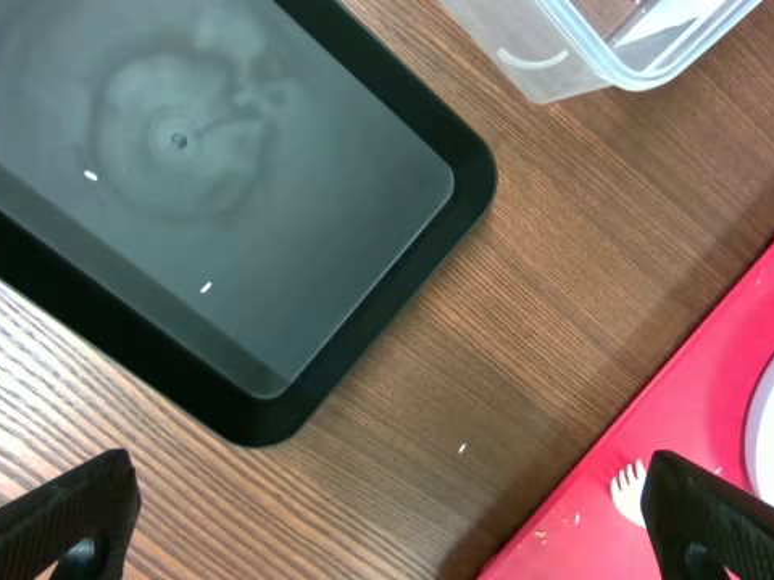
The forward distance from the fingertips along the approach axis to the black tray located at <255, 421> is 5.8in.
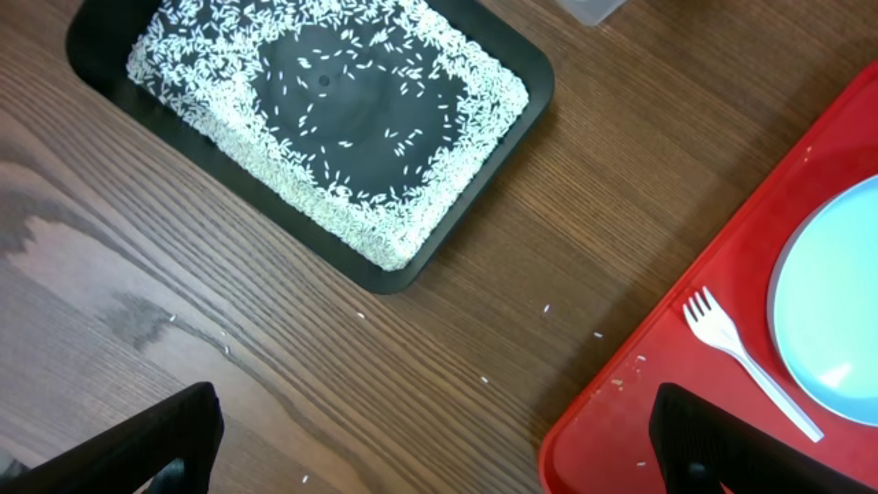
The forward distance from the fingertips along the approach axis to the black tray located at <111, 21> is 10.2in.
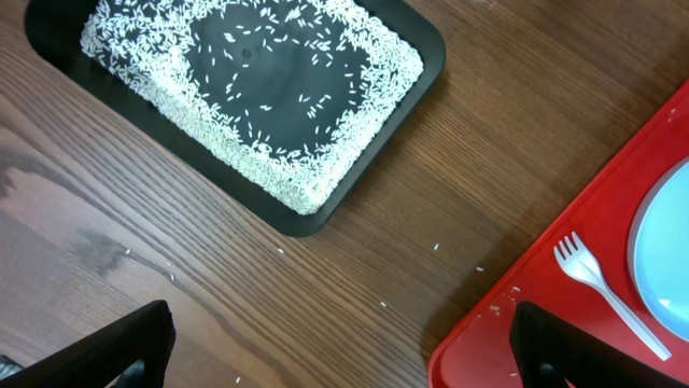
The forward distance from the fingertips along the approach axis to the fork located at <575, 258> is 6.8in.
